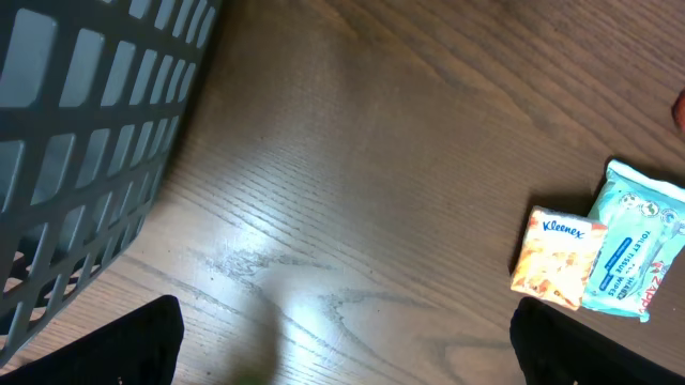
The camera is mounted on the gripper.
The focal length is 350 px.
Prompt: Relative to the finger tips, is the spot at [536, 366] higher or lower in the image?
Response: Lower

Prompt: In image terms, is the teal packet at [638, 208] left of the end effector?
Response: No

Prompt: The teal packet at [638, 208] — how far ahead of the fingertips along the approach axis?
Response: 0.174 m

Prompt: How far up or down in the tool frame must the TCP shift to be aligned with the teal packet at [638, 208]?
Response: Down: 0.061 m

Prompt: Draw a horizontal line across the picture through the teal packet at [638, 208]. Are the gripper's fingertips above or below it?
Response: Below

